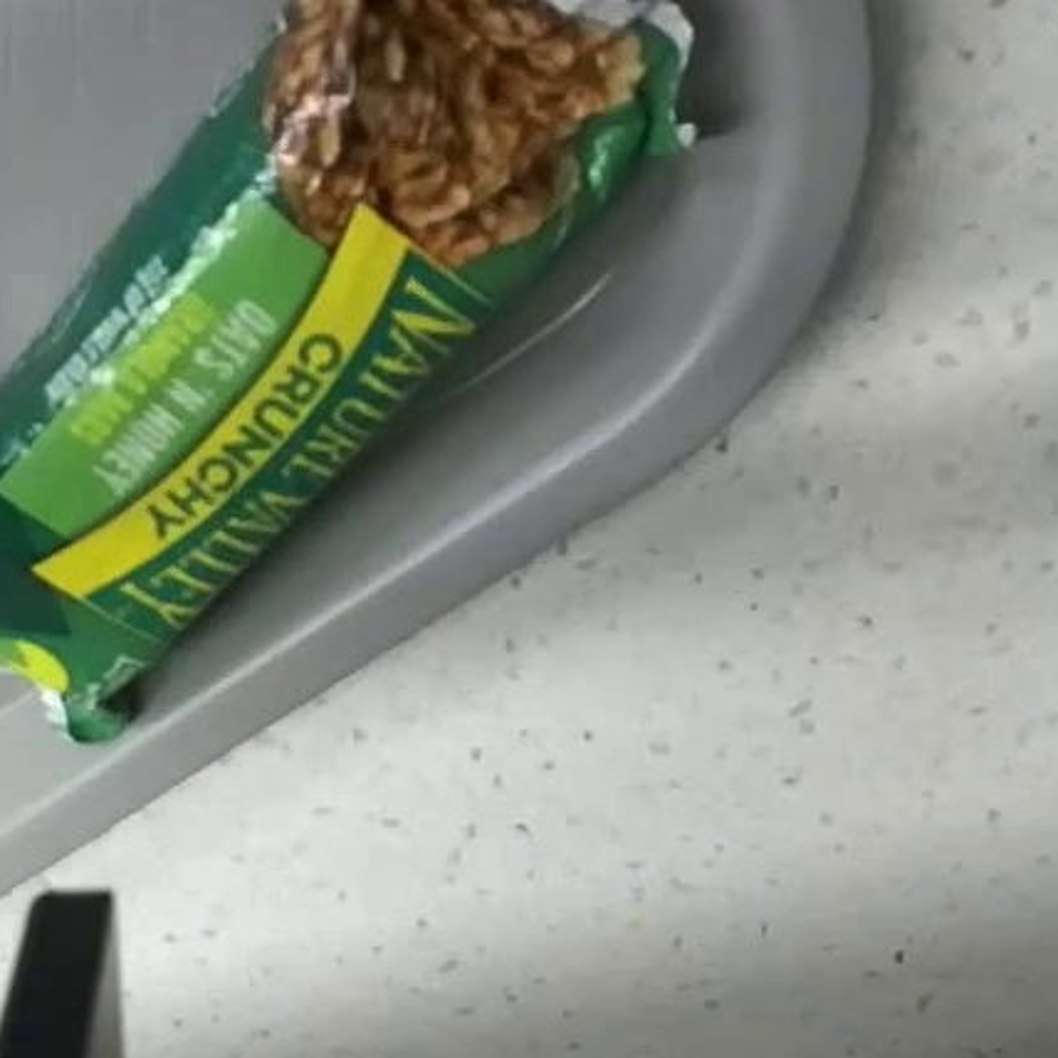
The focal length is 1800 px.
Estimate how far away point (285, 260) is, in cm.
20.7
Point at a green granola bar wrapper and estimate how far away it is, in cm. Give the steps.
Location: (441, 117)
Edge pixels: (136, 205), (394, 416)
Size in pixels = sqrt((394 - 136)^2 + (416 - 205)^2) = 333 px
Actual size ≈ 4.0 cm
Distance = focal length * actual size / size in pixels = 1800 * 4.0 / 333 = 21.6 cm
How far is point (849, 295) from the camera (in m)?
0.238
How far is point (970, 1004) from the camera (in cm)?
33.2
